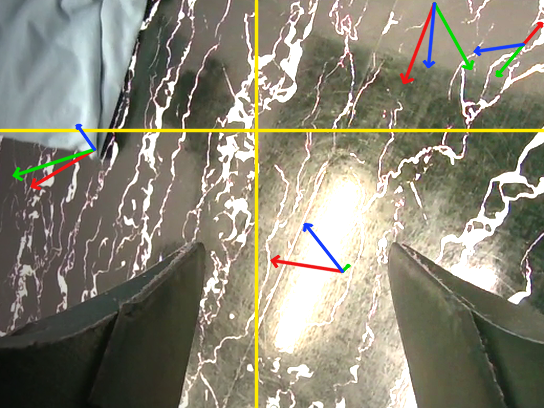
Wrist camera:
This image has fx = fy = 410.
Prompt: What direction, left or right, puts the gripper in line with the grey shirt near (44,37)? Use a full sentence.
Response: The lateral correction needed for the grey shirt near (44,37) is to the left.

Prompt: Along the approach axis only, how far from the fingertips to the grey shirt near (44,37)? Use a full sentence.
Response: Depth-wise, along the approach, the grey shirt near (44,37) lies in front of the fingers by 29.6 centimeters.

